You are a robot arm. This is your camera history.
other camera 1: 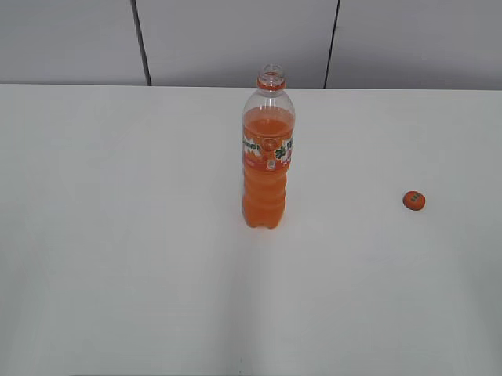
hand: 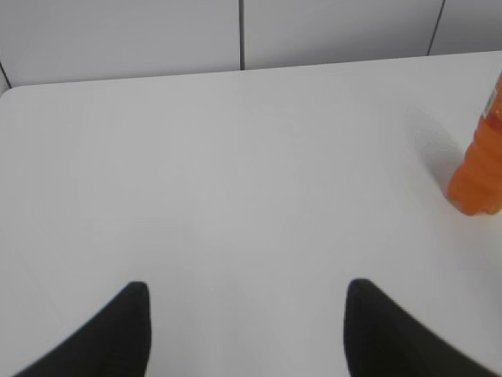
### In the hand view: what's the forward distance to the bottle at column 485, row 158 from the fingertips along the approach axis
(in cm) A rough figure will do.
31 cm

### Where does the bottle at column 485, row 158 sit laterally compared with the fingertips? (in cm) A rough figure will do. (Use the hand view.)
Right by 24 cm

